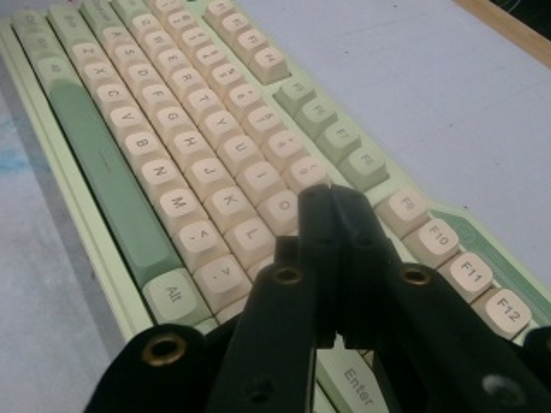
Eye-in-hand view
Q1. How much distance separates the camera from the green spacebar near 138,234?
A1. 5.8 inches.

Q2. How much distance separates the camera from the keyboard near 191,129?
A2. 7.2 inches.

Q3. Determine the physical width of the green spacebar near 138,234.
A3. 0.6 inches.

